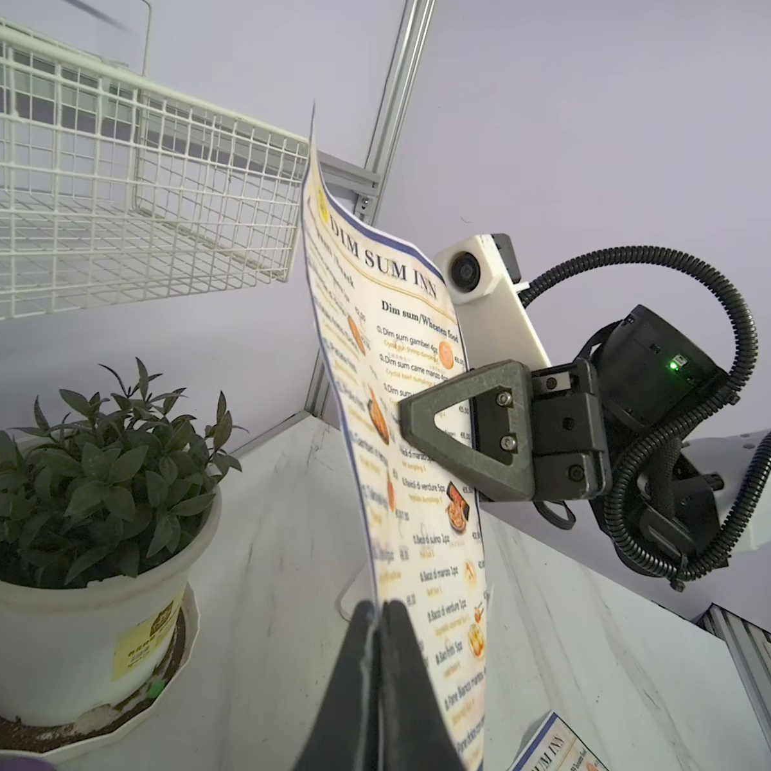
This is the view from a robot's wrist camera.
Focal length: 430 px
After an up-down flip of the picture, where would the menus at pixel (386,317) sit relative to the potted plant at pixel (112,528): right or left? right
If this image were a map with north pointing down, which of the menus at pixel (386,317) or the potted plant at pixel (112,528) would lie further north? the potted plant
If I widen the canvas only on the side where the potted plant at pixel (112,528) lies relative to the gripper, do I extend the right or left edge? left
